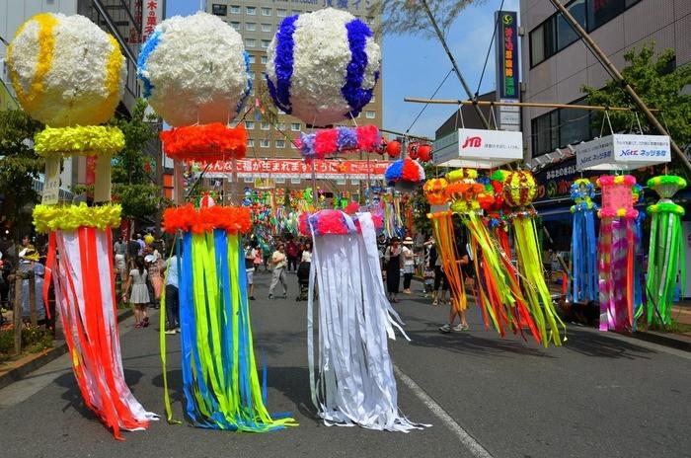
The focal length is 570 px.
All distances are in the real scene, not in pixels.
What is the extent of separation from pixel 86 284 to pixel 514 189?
5.44m

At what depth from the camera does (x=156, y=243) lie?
13.1 metres

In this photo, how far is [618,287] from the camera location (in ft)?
25.3

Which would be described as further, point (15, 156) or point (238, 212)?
point (15, 156)

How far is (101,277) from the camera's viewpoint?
466cm

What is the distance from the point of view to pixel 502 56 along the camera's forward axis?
1991 cm

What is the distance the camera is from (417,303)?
14.1m

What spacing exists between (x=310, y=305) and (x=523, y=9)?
2066 cm

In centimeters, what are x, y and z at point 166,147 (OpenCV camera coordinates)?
(-146, -66, 466)

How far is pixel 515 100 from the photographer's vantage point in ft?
67.4

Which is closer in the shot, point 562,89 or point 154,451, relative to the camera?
point 154,451

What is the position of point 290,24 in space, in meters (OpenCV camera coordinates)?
(-0.47, -1.77, 4.96)

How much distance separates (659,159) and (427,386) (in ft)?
16.0

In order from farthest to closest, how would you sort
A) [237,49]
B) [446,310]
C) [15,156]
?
[446,310] → [15,156] → [237,49]

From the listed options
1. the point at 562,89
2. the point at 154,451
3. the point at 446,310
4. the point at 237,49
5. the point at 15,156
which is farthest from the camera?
the point at 562,89

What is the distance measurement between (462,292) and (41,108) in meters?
5.79

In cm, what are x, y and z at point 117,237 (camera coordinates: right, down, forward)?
(-847, 31, 2130)

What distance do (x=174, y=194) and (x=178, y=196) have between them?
0.36 ft

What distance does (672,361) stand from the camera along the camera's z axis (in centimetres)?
712

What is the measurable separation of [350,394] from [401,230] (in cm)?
1616

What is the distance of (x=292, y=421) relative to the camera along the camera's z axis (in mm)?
4586

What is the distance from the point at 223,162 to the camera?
507cm

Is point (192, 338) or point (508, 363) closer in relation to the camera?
point (192, 338)
